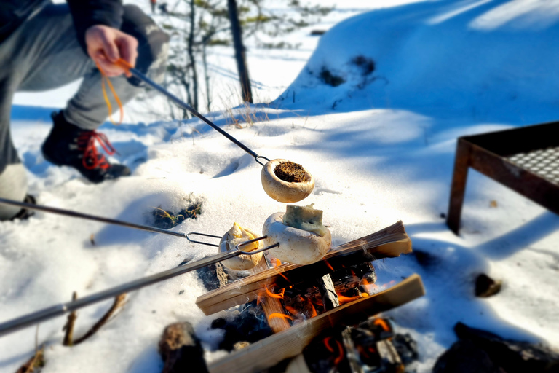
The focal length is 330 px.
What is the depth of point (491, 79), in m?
0.777
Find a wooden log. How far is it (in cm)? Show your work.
Position in the image: (318, 269)
Edge pixels: (197, 304), (407, 236)
Span in the image = √((407 - 197)² + (304 - 236)²) = 221 px
Real span ≈ 28.6 cm
Distance = focal length · real span / span in the image = 330 · 28.6 / 221 = 42.7 cm
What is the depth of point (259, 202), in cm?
56.6
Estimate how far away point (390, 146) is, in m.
0.696
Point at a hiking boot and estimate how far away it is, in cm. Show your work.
Position in the image: (81, 151)
Edge pixels: (50, 132), (127, 175)
Span in the image = √((127 - 50)² + (175 - 132)²) = 88 px
Real span ≈ 26.7 cm
Distance = focal length · real span / span in the image = 330 · 26.7 / 88 = 100.1 cm
